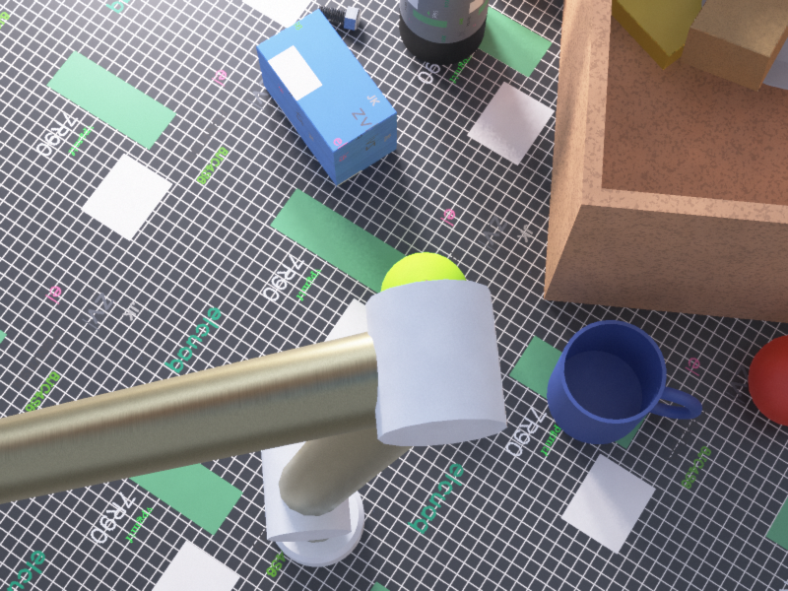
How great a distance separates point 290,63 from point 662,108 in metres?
0.324

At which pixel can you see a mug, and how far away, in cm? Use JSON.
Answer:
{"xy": [612, 383], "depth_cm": 104.9}

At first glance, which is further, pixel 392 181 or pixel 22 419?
pixel 392 181

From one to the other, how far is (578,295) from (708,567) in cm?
23.6

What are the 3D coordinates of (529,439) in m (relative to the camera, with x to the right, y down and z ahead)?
(0.108, 0.115, 1.039)

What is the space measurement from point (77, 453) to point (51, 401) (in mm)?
451

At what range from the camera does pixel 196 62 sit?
113.5 centimetres

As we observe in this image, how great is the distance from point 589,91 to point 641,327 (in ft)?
0.835

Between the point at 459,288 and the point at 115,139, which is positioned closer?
the point at 459,288

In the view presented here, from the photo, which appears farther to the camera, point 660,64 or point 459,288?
point 660,64

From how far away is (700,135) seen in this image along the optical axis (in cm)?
111.4

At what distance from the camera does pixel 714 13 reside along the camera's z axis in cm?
104.8

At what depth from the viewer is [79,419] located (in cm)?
61.6

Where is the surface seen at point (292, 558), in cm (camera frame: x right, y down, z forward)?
(-7.7, 19.9, 98.7)

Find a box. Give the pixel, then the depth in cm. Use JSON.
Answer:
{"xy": [328, 97], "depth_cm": 104.5}

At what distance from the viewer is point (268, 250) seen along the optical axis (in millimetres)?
1085

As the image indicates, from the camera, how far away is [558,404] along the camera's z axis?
1002 millimetres

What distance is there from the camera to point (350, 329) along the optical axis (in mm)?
1065

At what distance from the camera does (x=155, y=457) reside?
0.603 meters
